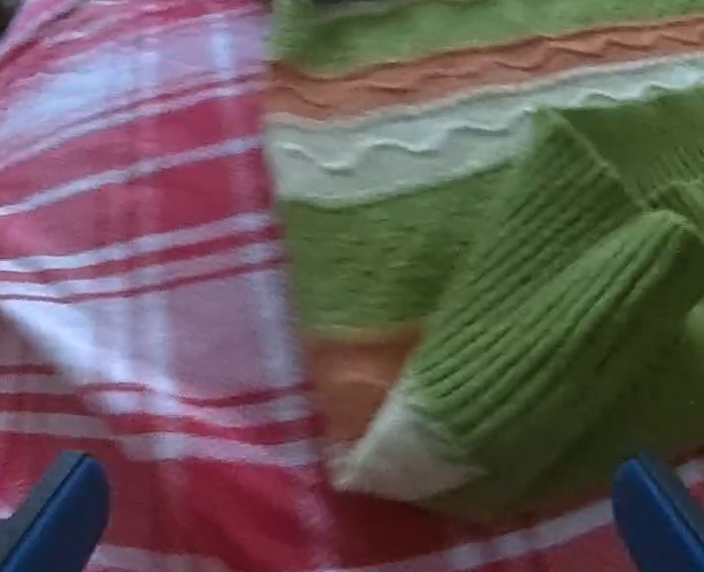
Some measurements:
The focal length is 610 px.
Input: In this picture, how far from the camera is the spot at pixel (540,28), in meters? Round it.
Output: About 0.25m.
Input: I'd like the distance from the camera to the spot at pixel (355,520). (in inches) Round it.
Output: 6in from the camera.
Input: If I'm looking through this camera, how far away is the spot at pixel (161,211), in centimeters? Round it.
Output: 21cm, roughly.
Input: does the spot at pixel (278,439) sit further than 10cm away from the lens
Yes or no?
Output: Yes.
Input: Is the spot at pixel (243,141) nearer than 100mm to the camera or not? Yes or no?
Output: No.
